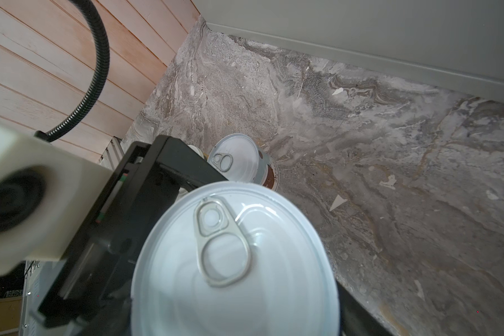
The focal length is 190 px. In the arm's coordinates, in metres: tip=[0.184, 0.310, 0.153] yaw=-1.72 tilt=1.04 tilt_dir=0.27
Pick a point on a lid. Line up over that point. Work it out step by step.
Lid: pixel (259, 286)
Going straight down, the gripper lands at: (228, 271)
Offset right in the picture ≈ 0.025 m
Offset up in the picture ≈ -0.003 m
Picture right, in the arm's axes = (cos(yaw), sin(yaw)) = (cos(-1.72), sin(-1.72)) = (-0.149, -0.989)
Picture up, in the arm's axes = (-sin(yaw), cos(yaw)) = (0.989, -0.149)
Move = offset right × picture right + offset up × picture up = 0.025 × (-0.149, -0.989) + (-0.003) × (0.989, -0.149) = (-0.007, -0.024) m
New position = tip + move = (0.184, 0.310) + (-0.007, -0.024) = (0.177, 0.286) m
Length of the move = √((-0.007)² + (-0.024)²) = 0.025 m
Lined up before moving (within 0.02 m)? 0.025 ≥ 0.02, so no
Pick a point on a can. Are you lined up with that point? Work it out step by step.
Can: pixel (238, 159)
Going straight down, the gripper lands at: (228, 271)
Offset right in the picture ≈ -0.039 m, ignoring height (the point only appears right of the landing spot because of the viewpoint)
Offset up in the picture ≈ 0.102 m
Picture right, in the arm's axes = (cos(yaw), sin(yaw)) = (cos(-1.72), sin(-1.72)) = (-0.149, -0.989)
Picture up, in the arm's axes = (-sin(yaw), cos(yaw)) = (0.989, -0.149)
Move = offset right × picture right + offset up × picture up = -0.039 × (-0.149, -0.989) + 0.102 × (0.989, -0.149) = (0.107, 0.023) m
New position = tip + move = (0.184, 0.310) + (0.107, 0.023) = (0.291, 0.333) m
Length of the move = √(0.107² + 0.023²) = 0.109 m
Lined up (within 0.02 m)? 0.109 ≥ 0.02, so no
